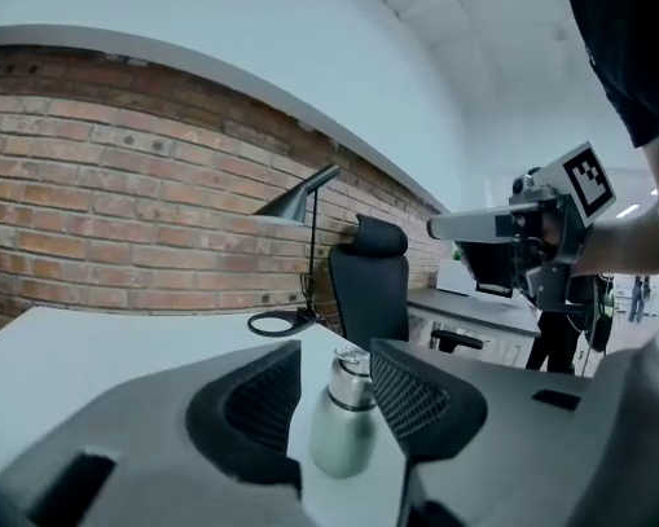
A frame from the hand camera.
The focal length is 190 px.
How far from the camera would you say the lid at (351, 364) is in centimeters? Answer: 15.5 centimeters
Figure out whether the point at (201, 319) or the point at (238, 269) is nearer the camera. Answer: the point at (201, 319)
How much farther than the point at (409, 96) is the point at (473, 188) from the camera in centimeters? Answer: 102.0 centimeters
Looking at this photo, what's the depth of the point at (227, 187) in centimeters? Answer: 51.1 centimeters
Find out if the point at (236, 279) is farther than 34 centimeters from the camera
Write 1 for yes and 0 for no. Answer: 1
